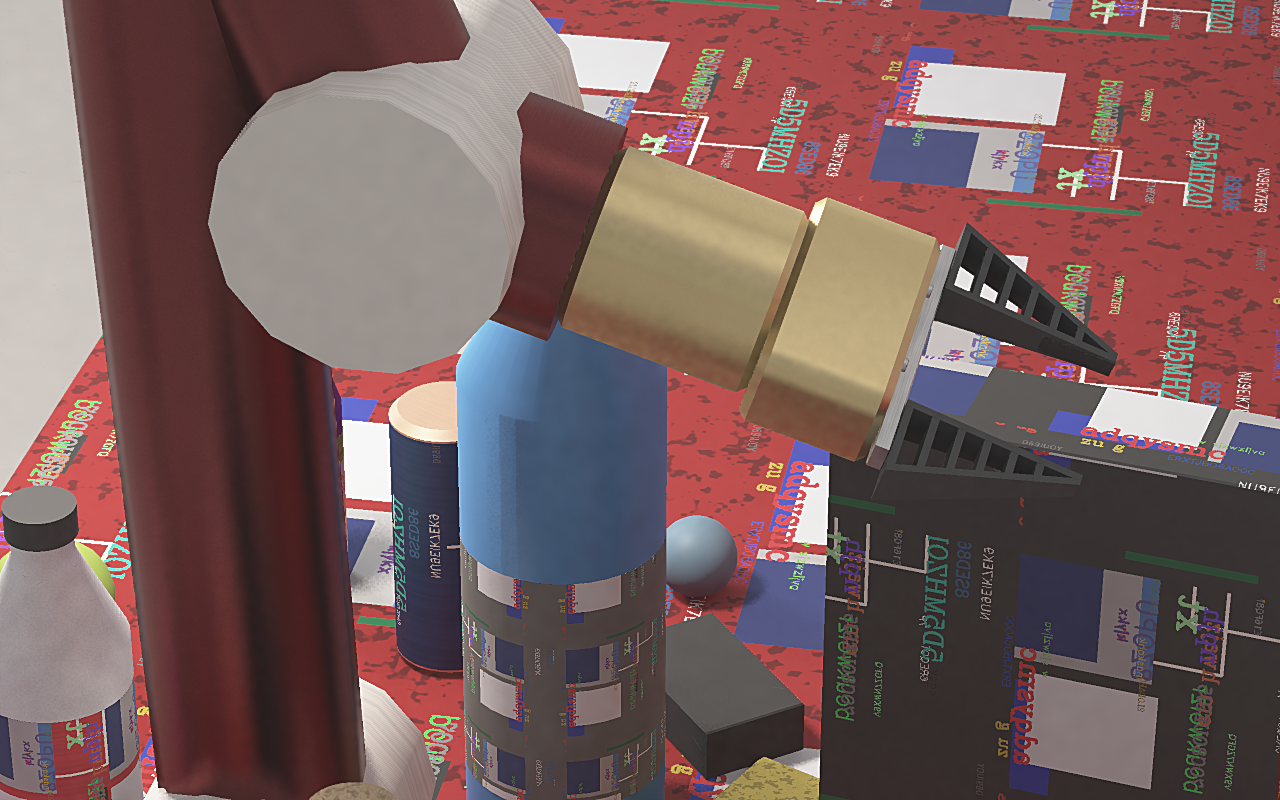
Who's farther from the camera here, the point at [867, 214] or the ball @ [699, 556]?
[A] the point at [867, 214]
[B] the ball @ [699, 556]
[B] the ball @ [699, 556]
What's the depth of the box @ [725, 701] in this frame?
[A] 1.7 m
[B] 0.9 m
[A] 1.7 m
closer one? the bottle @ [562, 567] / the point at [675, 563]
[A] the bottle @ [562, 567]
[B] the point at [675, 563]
[A] the bottle @ [562, 567]
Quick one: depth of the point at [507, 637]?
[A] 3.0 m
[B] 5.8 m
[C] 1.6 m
[C] 1.6 m
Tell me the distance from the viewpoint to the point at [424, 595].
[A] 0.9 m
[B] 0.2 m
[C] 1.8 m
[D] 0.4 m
[C] 1.8 m
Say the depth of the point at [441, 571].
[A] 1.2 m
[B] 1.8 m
[B] 1.8 m
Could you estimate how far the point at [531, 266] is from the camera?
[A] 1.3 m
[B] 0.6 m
[A] 1.3 m
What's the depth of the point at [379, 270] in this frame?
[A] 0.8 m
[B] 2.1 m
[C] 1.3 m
[C] 1.3 m
